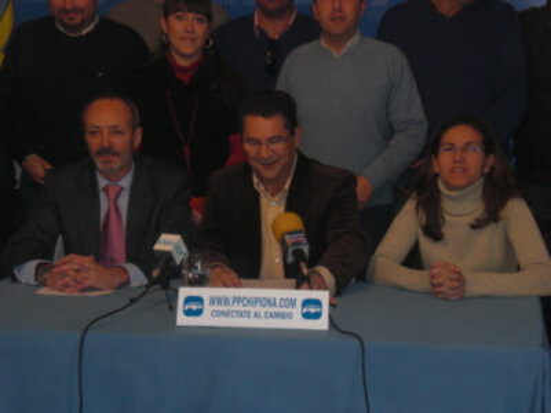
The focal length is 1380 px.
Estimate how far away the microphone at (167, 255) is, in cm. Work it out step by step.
Edges: (161, 234), (161, 275)
True size across the line of sight ≈ 11.5 cm
Size in the image = 275 − 234 = 41 px
Depth = focal length × true size ÷ size in the image = 1380 × 11.5 ÷ 41 = 387.1 cm
